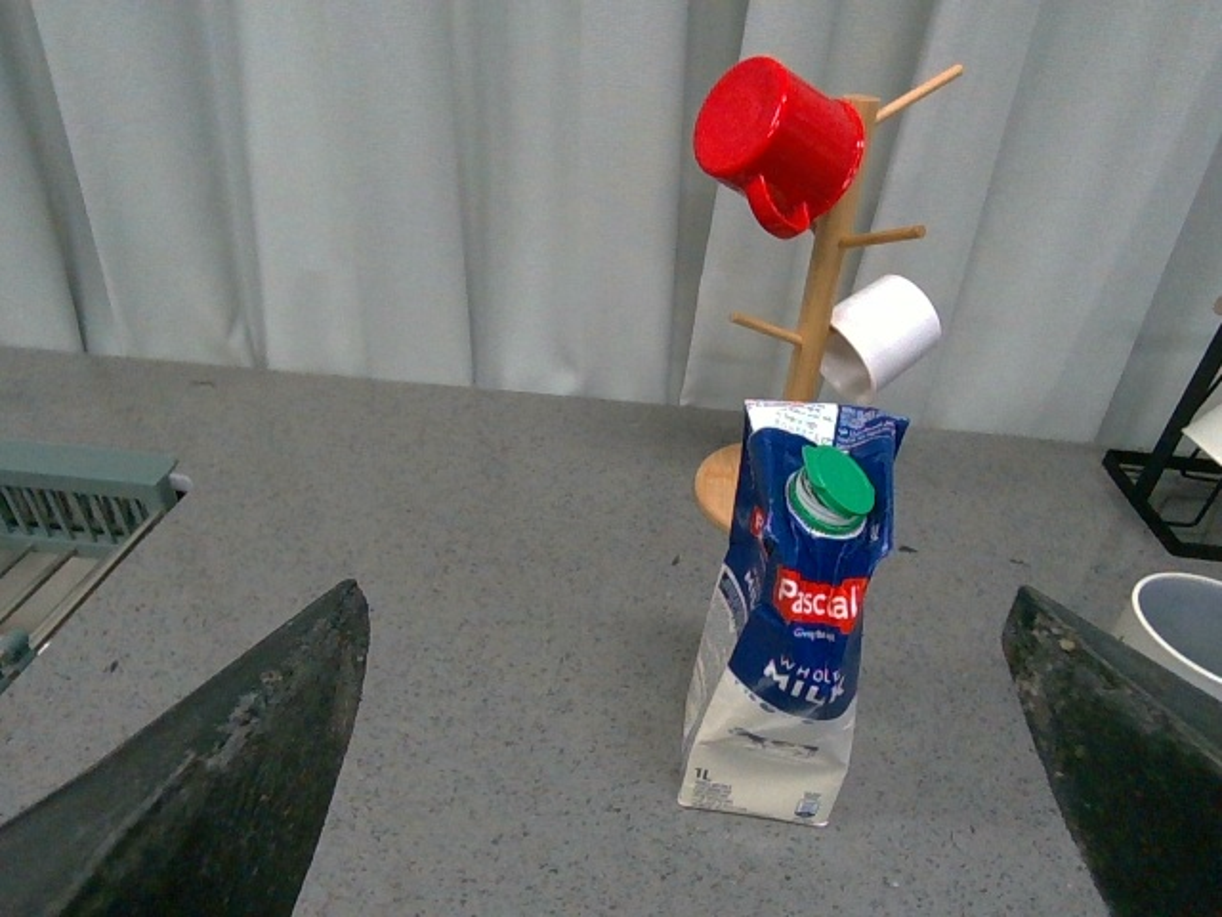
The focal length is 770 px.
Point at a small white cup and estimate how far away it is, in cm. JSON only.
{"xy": [884, 325], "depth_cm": 50.9}
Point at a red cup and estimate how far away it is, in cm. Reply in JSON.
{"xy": [778, 142], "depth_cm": 39.5}
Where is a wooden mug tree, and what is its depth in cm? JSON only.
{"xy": [833, 228], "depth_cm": 46.6}
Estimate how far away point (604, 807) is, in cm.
37.5
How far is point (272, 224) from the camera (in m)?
0.66
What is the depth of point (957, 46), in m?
0.53
